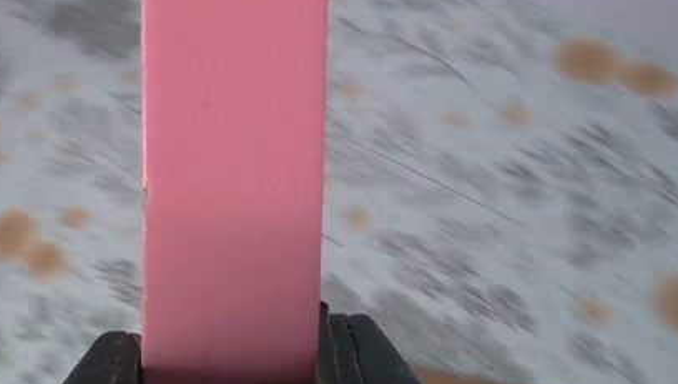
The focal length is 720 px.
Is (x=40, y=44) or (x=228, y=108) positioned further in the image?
(x=40, y=44)

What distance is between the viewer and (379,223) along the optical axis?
0.482m

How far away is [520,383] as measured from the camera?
42.7 centimetres

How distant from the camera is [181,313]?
7.7 cm

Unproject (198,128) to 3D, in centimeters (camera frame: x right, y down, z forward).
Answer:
(-1.5, -0.7, 7.5)

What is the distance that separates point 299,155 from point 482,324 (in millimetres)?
386

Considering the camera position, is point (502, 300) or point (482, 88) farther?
point (482, 88)

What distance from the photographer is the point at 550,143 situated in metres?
0.500

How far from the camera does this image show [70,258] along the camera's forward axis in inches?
19.26

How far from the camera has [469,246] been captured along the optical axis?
46.9 cm

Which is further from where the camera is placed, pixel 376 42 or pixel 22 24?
pixel 22 24

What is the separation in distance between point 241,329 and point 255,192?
0.015 meters

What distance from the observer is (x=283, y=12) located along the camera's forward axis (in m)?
0.074

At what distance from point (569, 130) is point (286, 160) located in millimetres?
456

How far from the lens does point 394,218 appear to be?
19.03 inches

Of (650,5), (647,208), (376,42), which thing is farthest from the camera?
(376,42)

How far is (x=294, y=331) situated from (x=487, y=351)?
0.374 metres

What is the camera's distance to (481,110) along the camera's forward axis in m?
0.518

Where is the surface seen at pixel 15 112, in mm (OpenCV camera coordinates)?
(-272, -66, 563)

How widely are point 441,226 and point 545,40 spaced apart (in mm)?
170

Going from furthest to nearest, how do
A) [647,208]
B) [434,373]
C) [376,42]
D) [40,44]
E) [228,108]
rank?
[40,44], [376,42], [647,208], [434,373], [228,108]

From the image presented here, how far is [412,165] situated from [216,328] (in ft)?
1.409

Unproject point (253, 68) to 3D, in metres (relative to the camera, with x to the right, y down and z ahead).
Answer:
(-0.009, -0.013, 0.074)
